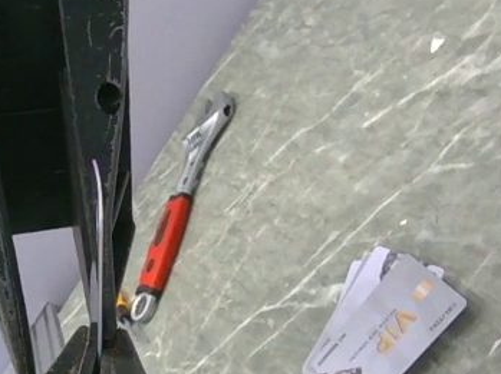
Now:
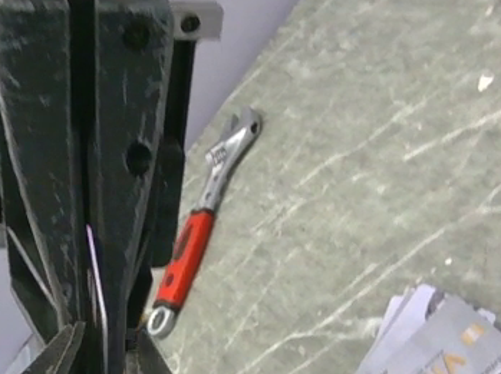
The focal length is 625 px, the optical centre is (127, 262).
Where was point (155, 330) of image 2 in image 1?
[138, 315]
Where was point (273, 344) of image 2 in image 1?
[245, 319]
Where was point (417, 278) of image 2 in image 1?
[375, 242]
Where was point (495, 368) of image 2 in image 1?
[443, 322]
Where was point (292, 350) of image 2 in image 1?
[261, 323]
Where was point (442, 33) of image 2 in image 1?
[398, 0]
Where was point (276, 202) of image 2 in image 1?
[247, 181]
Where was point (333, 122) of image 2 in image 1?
[299, 98]
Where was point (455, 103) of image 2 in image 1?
[410, 67]
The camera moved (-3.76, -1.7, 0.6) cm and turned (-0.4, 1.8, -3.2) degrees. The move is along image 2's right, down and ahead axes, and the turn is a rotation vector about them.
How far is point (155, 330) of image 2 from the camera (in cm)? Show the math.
Same point in image 1: (138, 315)
Lens distortion: small
Corrected for the turn = (138, 315) rotated by (0.4, -1.8, 3.2) degrees = (116, 311)
Disparity in x = 116 - 155 = -39 px
Pixels from centre = 116 - 127 = -11 px
Depth = (focal length * move right - pixels from centre * move ahead) / disparity = (625 * (-3.76) - (-11) * 0.6) / (-39) = (-2350 - (-6.6)) / (-39) = -2343.4 / (-39) = 60.1 cm
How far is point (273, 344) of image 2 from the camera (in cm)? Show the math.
Same point in image 1: (245, 319)
Lens distortion: small
Corrected for the turn = (245, 319) rotated by (0.4, -1.8, 3.2) degrees = (222, 320)
Disparity in x = 222 - 273 = -51 px
Pixels from centre = 222 - 127 = 95 px
Depth = (focal length * move right - pixels from centre * move ahead) / disparity = (625 * (-3.76) - 95 * 0.6) / (-51) = (-2350 - 57) / (-51) = -2407 / (-51) = 47.2 cm
